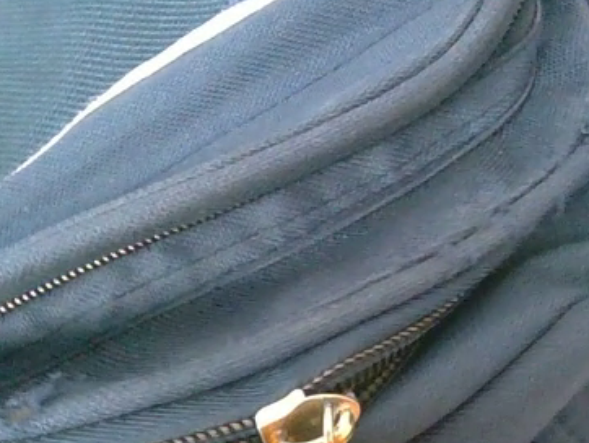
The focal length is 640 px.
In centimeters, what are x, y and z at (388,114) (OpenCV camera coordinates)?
(1.5, -1.7, 10.4)

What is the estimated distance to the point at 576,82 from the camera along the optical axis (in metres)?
0.119

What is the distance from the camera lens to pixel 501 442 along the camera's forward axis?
10.7 cm

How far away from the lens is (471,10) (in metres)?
0.111

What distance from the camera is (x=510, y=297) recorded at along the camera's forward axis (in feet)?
0.369

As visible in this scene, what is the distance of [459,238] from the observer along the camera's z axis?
105 millimetres

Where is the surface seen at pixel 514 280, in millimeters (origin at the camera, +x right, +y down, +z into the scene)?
(41, 11, 115)

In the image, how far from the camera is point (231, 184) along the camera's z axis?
10.3 centimetres

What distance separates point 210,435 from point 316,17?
72 millimetres

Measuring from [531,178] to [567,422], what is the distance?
0.051 m

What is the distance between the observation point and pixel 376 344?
10.2 centimetres

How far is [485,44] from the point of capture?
109mm

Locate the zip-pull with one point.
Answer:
(309, 427)

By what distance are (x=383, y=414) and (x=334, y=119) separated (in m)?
0.048

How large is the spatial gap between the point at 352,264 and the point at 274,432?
1.21 inches
